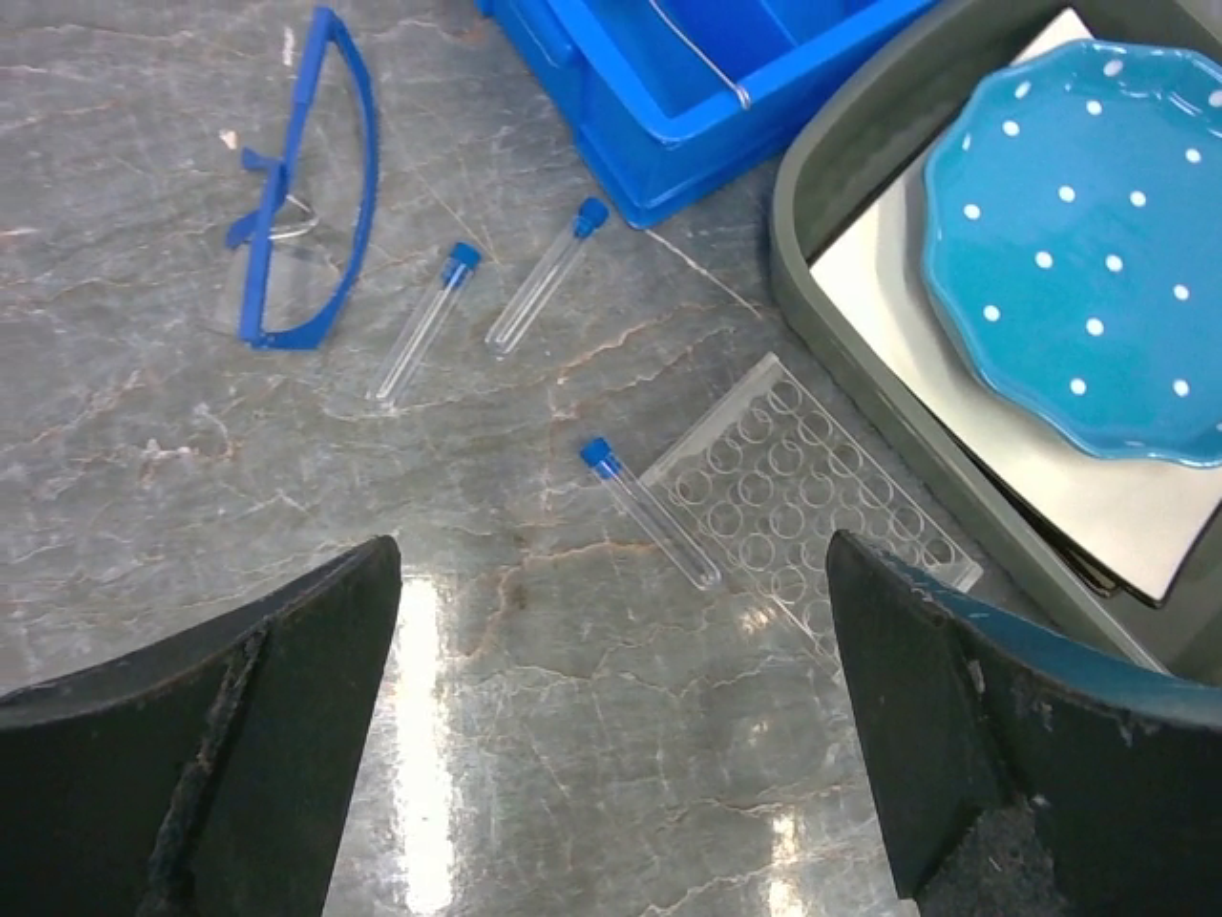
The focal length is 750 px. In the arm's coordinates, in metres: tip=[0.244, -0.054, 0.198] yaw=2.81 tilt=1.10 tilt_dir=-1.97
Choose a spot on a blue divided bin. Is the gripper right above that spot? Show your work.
Blue divided bin: pixel (663, 132)
Spot straight below the gripper: (569, 592)
Offset right in the picture ≈ 0.029 m
Offset up in the picture ≈ 0.167 m
Picture right, in the arm's axes = (cos(yaw), sin(yaw)) = (cos(2.81), sin(2.81)) = (-0.946, 0.326)
Picture up, in the arm's axes = (-sin(yaw), cos(yaw)) = (-0.326, -0.946)
Move = offset right · picture right + offset up · picture up = 0.029 · (-0.946, 0.326) + 0.167 · (-0.326, -0.946) = (-0.082, -0.149) m
New position = tip + move = (0.244, -0.054) + (-0.082, -0.149) = (0.162, -0.203) m
Length of the move = √((-0.082)² + (-0.149)²) = 0.170 m
Lined up (within 0.02 m)? 0.170 ≥ 0.02, so no
